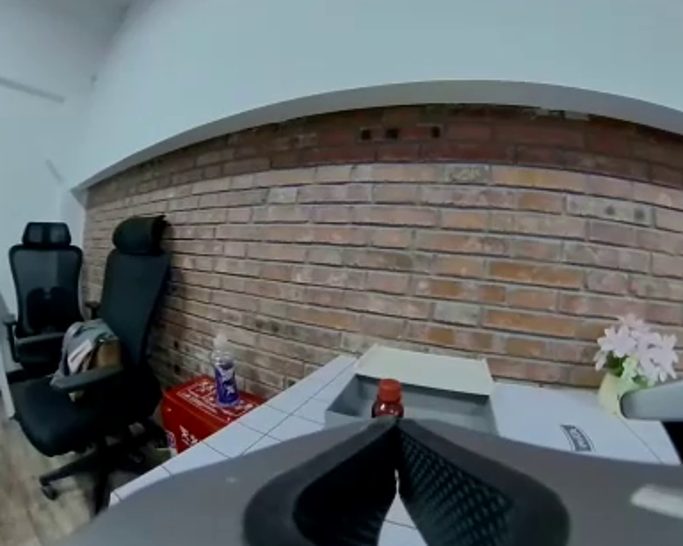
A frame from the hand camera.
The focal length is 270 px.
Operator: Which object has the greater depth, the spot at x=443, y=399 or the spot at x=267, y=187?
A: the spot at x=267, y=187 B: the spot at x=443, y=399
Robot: A
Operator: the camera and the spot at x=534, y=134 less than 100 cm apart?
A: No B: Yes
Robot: B
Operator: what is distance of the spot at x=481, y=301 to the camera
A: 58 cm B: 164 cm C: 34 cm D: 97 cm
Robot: A
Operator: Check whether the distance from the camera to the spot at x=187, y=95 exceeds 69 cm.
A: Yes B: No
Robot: A
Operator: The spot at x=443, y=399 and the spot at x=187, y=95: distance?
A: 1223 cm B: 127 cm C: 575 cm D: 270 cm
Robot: B
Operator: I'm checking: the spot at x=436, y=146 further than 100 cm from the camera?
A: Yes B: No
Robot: B
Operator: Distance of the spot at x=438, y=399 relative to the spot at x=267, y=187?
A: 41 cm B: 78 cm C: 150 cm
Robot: B
